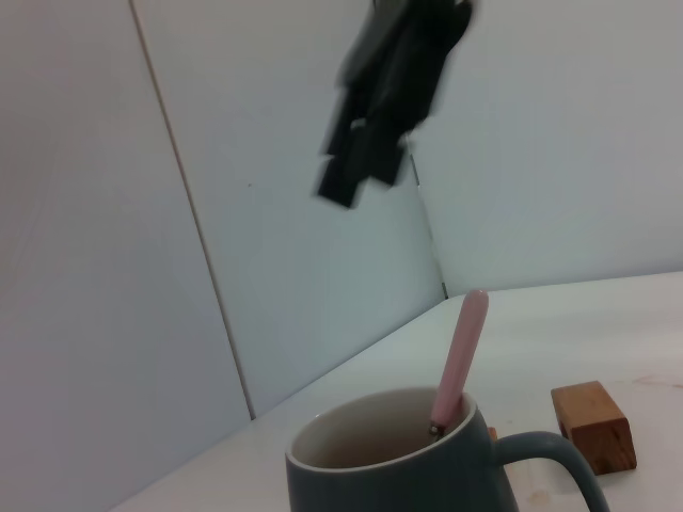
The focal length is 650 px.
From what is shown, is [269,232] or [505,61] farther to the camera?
[505,61]

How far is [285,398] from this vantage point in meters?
0.606

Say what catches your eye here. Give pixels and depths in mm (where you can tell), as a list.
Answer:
- cup (406, 470): 208 mm
- spoon (461, 352)

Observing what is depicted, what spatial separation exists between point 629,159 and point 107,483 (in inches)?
22.60

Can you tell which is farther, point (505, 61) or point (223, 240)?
point (505, 61)

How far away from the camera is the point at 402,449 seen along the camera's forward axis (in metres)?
0.255

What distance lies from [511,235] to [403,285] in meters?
0.141

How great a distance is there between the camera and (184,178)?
0.551 metres

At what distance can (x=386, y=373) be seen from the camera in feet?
1.978

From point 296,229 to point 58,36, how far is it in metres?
0.268

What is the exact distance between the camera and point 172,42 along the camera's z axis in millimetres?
560

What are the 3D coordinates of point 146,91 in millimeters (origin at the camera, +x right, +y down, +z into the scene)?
(-153, -137, 533)

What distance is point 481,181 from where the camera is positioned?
0.780 metres

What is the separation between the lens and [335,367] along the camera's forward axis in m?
0.665

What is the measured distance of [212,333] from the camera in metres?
0.552

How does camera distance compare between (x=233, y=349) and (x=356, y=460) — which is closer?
(x=356, y=460)

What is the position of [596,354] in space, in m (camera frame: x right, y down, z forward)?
(0.202, 0.074, 0.506)

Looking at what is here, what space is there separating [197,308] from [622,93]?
1.549 feet
